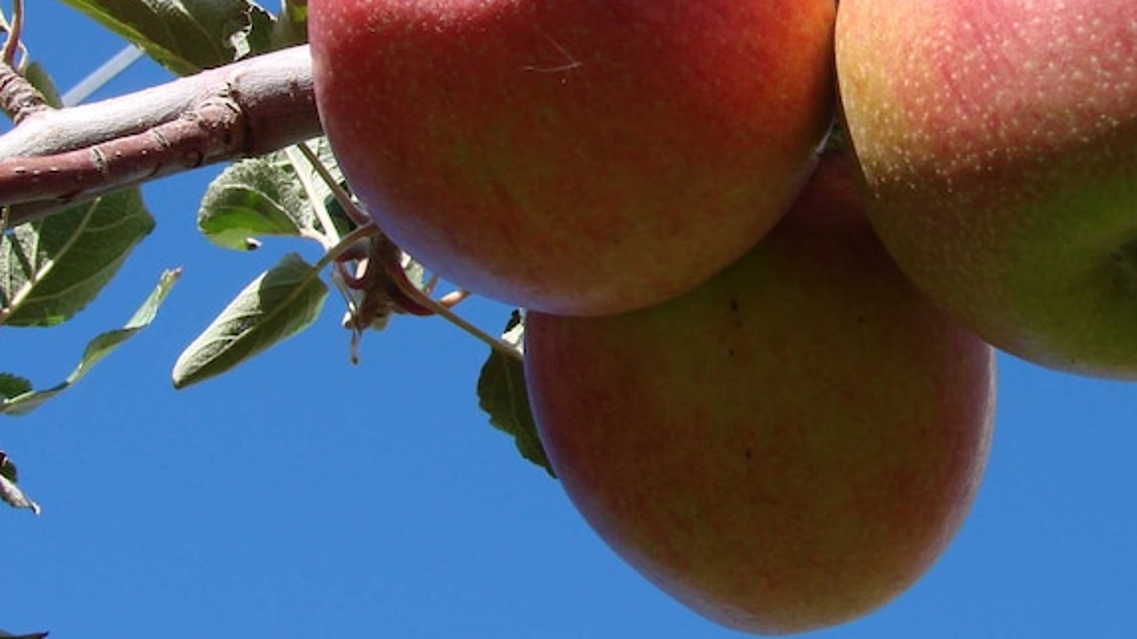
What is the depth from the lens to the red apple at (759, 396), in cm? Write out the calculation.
Opposite edges: (591, 529), (964, 330)
Real size across the line of sight ≈ 6.2 cm
Size in pixels = √((964 - 591)² + (529 - 330)²) = 423 px
Focal length ≈ 4170 px
Depth = focal length × real size / size in pixels = 4170 × 6.2 / 423 = 61.1 cm
